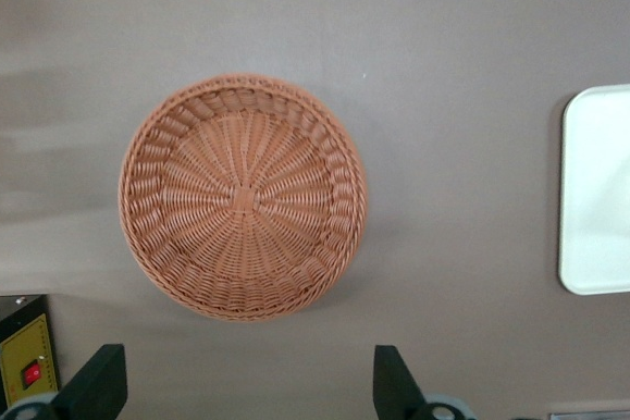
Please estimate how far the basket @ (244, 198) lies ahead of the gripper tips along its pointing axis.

380 millimetres

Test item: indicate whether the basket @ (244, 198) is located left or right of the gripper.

left

